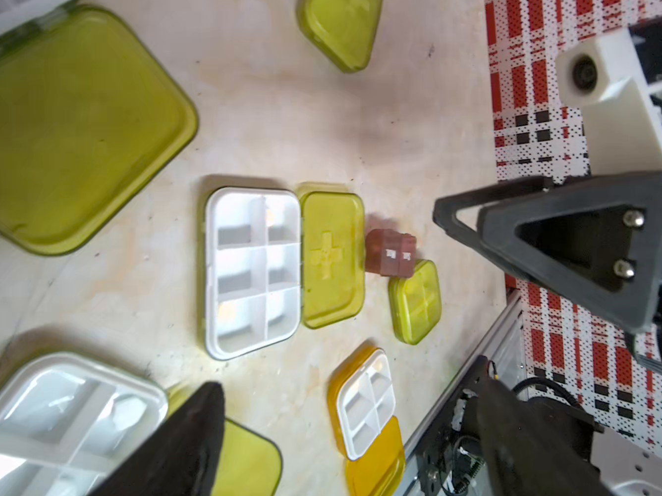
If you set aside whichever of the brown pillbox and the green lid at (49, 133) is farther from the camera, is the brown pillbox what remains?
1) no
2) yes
1
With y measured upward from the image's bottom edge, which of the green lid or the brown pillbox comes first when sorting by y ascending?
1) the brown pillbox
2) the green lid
1
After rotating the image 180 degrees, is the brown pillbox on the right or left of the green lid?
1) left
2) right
1
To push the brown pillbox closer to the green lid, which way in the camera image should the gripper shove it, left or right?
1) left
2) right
1
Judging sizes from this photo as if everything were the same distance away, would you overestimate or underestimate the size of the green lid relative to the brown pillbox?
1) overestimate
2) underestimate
1
